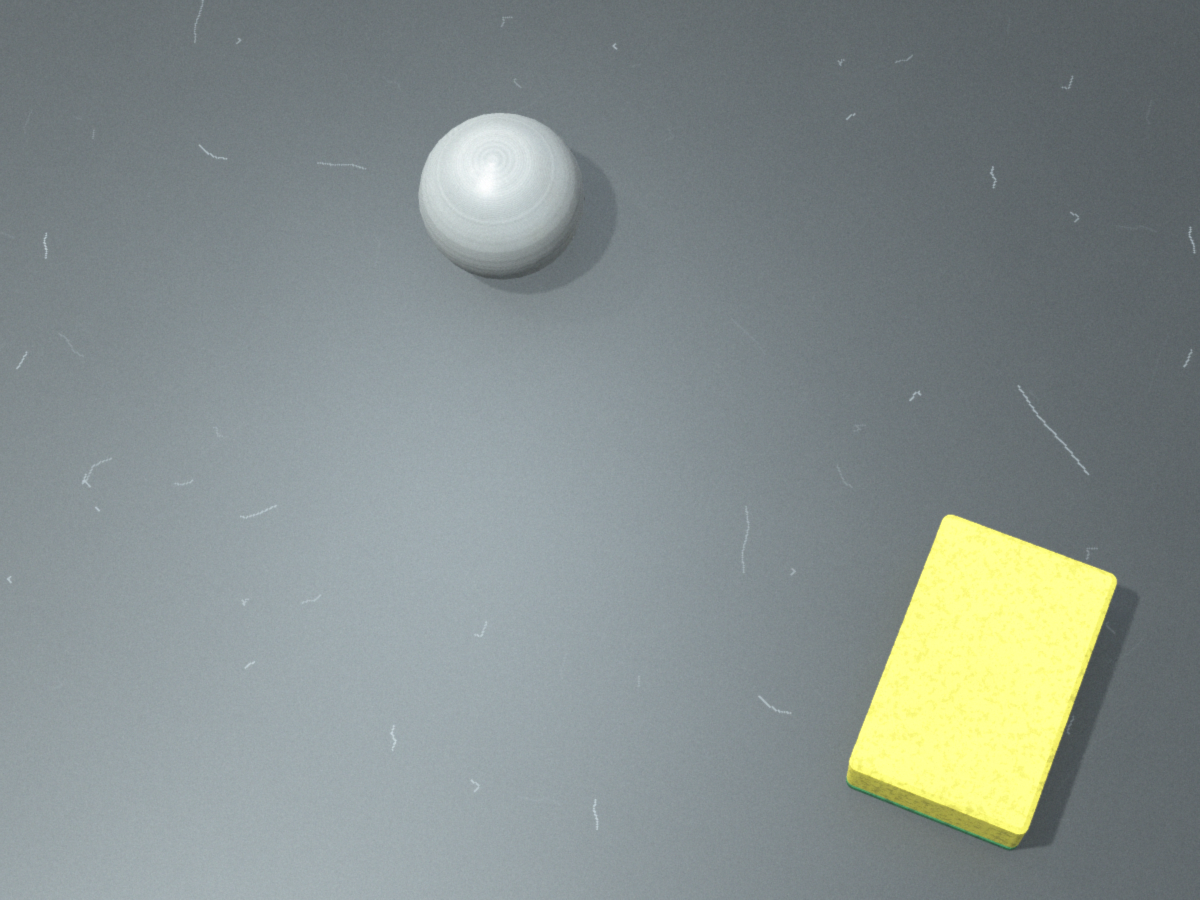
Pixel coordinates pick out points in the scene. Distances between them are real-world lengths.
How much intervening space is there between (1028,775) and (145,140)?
17.91 inches

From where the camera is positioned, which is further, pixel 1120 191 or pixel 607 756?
pixel 1120 191

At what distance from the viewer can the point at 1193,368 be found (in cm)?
92.7

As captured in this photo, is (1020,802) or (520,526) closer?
(1020,802)

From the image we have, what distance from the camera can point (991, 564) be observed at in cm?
86.7

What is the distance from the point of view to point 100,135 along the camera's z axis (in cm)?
99.3

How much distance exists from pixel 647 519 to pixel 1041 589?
158 mm

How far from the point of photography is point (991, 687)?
0.851 metres

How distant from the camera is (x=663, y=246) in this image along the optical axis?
0.959 meters

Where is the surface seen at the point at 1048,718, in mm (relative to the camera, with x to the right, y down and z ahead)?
(163, 98, 846)

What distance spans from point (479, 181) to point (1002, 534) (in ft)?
0.794

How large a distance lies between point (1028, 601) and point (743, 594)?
11.3cm

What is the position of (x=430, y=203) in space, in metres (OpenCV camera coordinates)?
(-0.067, -0.097, 0.916)

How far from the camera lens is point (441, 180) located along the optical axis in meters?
0.910

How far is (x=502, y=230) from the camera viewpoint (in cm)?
90.6

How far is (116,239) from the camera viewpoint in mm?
976
